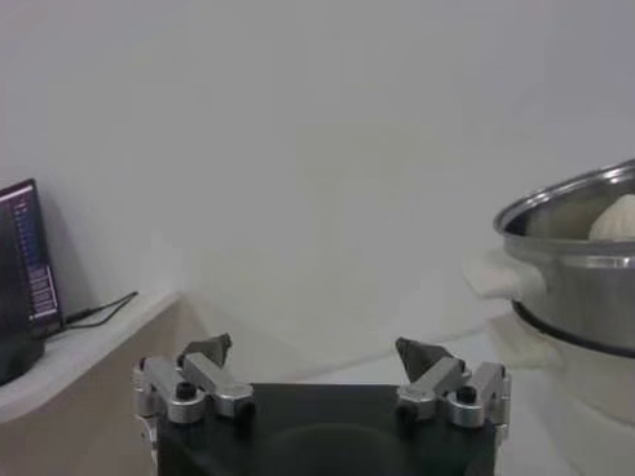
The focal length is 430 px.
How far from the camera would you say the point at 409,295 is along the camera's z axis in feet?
2.181

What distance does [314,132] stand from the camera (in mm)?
645

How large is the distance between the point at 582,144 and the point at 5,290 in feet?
3.005

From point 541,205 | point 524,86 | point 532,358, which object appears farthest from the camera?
point 524,86

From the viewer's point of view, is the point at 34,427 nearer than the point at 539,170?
No

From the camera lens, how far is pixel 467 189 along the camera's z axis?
63.3 centimetres

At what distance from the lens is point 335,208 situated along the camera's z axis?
2.159ft

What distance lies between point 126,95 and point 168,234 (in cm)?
23.5

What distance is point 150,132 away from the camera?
674 millimetres

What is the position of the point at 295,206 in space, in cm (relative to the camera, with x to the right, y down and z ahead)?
(-3.5, -4.9, 66.4)

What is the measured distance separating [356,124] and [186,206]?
297mm

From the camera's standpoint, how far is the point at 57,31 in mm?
669

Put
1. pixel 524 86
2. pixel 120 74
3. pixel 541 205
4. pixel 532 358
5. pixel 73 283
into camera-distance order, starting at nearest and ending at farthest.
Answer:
1. pixel 532 358
2. pixel 541 205
3. pixel 524 86
4. pixel 120 74
5. pixel 73 283

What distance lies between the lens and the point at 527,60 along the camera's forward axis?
1.964ft

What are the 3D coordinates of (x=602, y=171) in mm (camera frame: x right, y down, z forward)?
(279, -65, 427)

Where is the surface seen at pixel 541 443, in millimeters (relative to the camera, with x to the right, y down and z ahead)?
(214, 196, 413)

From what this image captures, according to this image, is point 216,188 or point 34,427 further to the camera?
point 34,427

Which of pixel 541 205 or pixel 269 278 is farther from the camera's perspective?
pixel 269 278

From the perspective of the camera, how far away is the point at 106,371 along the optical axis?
735 mm

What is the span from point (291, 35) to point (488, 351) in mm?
535

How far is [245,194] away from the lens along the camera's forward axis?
0.670 meters

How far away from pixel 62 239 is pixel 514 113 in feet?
2.456

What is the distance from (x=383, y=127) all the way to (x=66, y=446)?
804 millimetres
